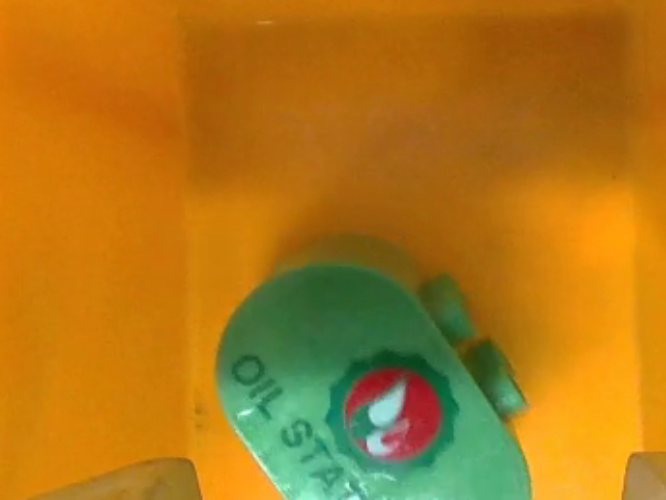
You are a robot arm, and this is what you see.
Does the orange-yellow bin located at (x=53, y=128) sit beyond the 8 centimeters mark from the camera? Answer: Yes
Need to know the nearer one: the spot at (x=27, y=485) or the spot at (x=319, y=95). Answer: Looks like the spot at (x=27, y=485).
the spot at (x=475, y=450) vs the spot at (x=329, y=47), which is further away Answer: The spot at (x=329, y=47), I'd say.
The spot at (x=232, y=369) or the spot at (x=454, y=153): which one is nearer the camera? Answer: The spot at (x=232, y=369) is the nearer one.
